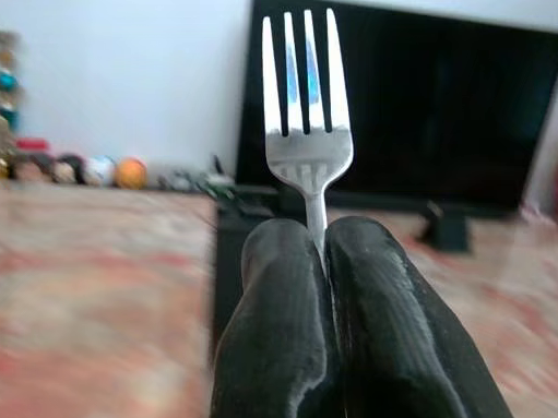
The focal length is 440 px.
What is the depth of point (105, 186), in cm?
146.9
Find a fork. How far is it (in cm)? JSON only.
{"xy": [309, 160], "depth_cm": 11.7}
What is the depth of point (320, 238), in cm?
10.6
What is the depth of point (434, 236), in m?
0.723
